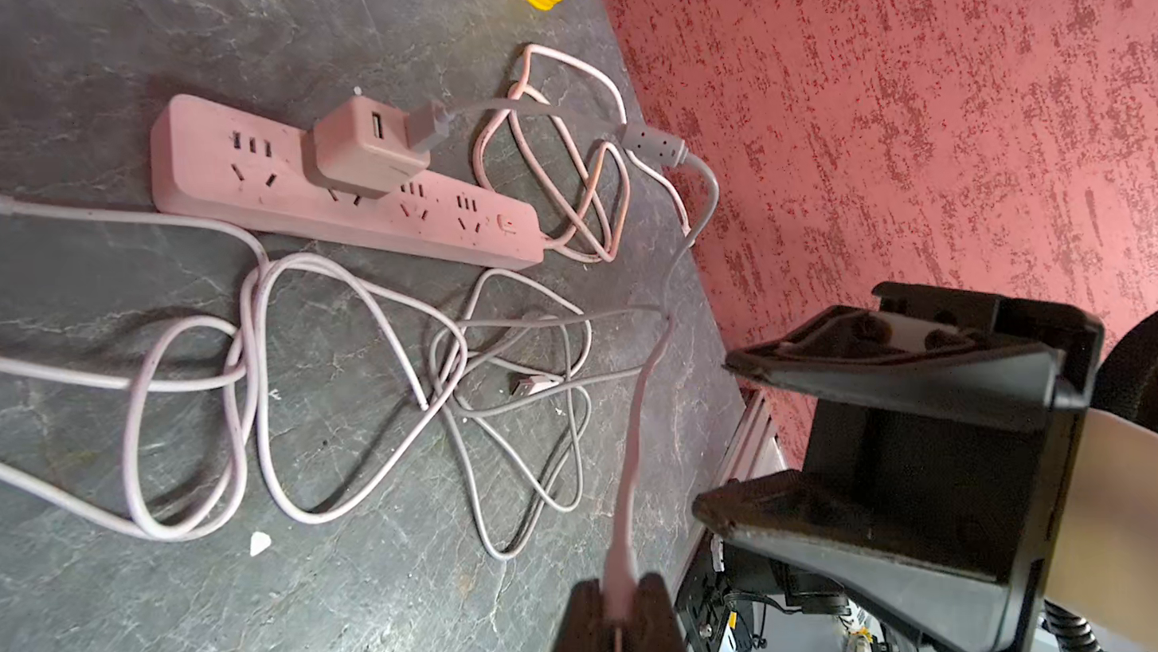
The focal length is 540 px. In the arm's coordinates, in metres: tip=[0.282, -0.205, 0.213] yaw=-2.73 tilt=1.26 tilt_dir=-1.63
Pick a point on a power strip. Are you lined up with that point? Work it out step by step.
Power strip: pixel (225, 155)
Going straight down, the gripper lands at: (155, 626)
Gap right in the picture ≈ -0.047 m, after correcting for the viewing angle (in raw pixels, the point is right of the landing spot)
Gap up in the picture ≈ 0.163 m
Picture right, in the arm's axes = (cos(yaw), sin(yaw)) = (cos(-2.73), sin(-2.73)) = (-0.916, -0.400)
Picture up, in the arm's axes = (-sin(yaw), cos(yaw)) = (0.400, -0.916)
Move = gap right × picture right + gap up × picture up = -0.047 × (-0.916, -0.400) + 0.163 × (0.400, -0.916) = (0.108, -0.131) m
Goal = tip + move = (0.282, -0.205) + (0.108, -0.131) = (0.390, -0.336) m
Length of the move = √(0.108² + (-0.131)²) = 0.170 m
Lined up (within 0.02 m)? 0.170 ≥ 0.02, so no
